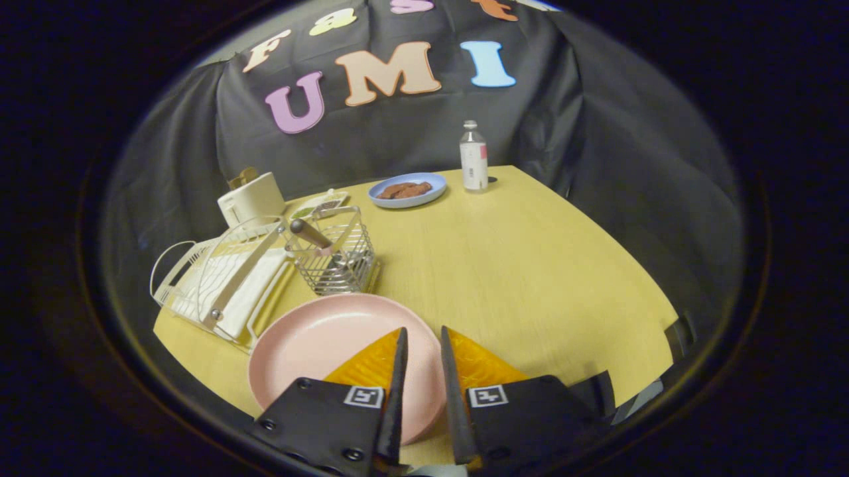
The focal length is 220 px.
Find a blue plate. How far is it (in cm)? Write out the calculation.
Location: (416, 177)
Opposite edges: (369, 197), (446, 184)
Apparent size = √((446 - 369)² + (197 - 184)²) = 78 px
Actual size ≈ 20.4 cm
Distance from the camera = focal length × actual size / apparent size = 220 × 20.4 / 78 = 57.5 cm
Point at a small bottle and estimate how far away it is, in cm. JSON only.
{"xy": [473, 144], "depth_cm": 42.0}
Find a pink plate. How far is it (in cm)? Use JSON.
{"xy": [337, 323], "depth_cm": 23.0}
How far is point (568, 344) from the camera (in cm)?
18.6
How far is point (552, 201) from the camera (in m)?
0.423
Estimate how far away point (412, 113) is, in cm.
63.1
